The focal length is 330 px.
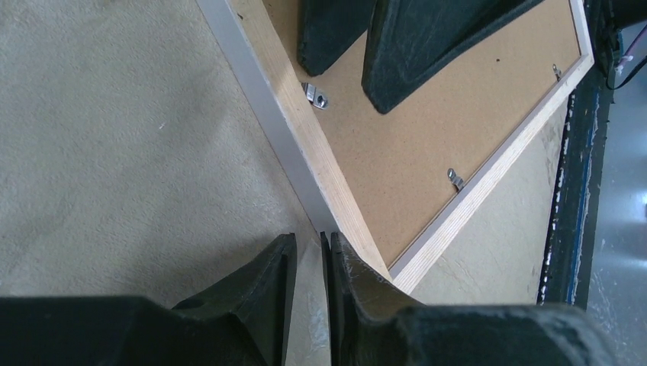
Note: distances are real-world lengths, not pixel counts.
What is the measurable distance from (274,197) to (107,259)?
6.7 centimetres

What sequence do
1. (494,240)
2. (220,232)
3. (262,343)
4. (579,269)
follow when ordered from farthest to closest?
(579,269) > (494,240) > (220,232) > (262,343)

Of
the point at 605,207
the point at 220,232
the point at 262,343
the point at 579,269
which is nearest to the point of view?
the point at 262,343

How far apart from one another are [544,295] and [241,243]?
322mm

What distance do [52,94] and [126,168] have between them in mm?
31

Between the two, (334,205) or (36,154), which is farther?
(334,205)

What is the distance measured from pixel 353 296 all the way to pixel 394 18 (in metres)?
0.07

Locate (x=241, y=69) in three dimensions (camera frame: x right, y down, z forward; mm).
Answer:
(-36, -48, 136)

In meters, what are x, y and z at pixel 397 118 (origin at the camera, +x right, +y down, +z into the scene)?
(0.040, -0.039, 0.190)

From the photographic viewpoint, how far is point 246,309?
0.230 ft

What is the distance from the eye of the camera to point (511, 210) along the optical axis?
291 mm

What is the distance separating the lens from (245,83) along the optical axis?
0.14 m

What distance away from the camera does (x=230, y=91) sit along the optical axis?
139mm

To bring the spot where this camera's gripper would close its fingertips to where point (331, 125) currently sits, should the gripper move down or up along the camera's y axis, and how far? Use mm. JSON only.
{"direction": "up", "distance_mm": 55}

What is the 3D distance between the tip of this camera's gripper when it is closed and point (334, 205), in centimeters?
1.9

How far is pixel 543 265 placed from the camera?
0.33 m

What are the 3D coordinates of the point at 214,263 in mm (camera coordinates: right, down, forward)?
(-46, 31, 132)

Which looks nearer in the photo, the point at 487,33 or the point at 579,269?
the point at 487,33

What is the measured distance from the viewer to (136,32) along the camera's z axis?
0.12m

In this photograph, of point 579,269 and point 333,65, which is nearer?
point 333,65

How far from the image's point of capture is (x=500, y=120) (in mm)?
265

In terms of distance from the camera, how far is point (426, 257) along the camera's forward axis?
0.630 feet

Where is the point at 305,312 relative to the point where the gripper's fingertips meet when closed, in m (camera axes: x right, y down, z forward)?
(-0.003, 0.036, 0.009)

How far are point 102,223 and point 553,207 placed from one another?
0.40m

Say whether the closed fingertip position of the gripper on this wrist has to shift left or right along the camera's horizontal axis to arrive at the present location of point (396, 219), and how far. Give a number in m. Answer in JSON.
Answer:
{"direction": "right", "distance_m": 0.046}

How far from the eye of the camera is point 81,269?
10.6 centimetres

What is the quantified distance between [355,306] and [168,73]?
11.0 cm
